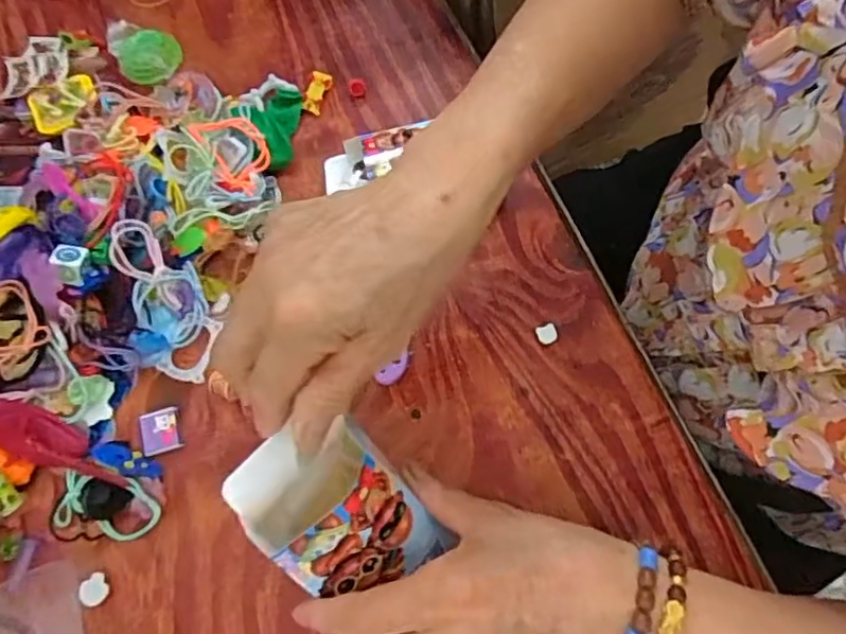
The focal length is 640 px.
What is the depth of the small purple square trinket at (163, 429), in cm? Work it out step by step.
Edges: (158, 409), (164, 454)
Physical size ≈ 2.8 cm
Size in the image = √((164 − 158)² + (454 − 409)²) = 45 px
Distance from the camera = focal length × physical size ÷ size in the image = 640 × 2.8 ÷ 45 = 39.8 cm
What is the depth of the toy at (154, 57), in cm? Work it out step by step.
Edges: (116, 58), (184, 58)
Physical size ≈ 5.3 cm
Size in the image = 184 − 116 = 68 px
Distance from the camera = focal length × physical size ÷ size in the image = 640 × 5.3 ÷ 68 = 49.9 cm
